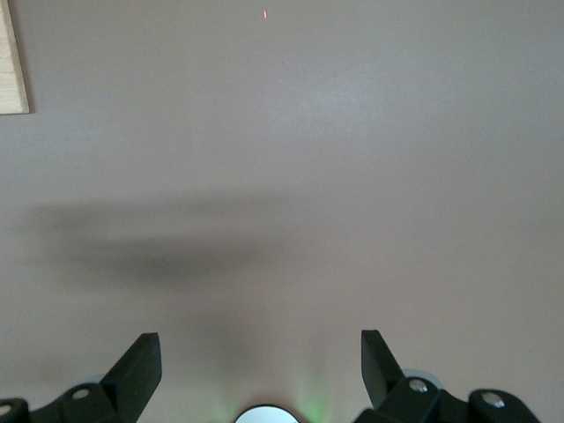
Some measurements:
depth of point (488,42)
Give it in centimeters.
Roughly 55.3 centimeters from the viewpoint.
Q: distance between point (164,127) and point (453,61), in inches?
~19.6 inches
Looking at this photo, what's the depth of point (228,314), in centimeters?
66.0 centimeters or so.
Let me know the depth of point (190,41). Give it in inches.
That's 21.9 inches.
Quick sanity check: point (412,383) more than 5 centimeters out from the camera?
Yes.
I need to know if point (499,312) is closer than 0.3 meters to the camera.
No.
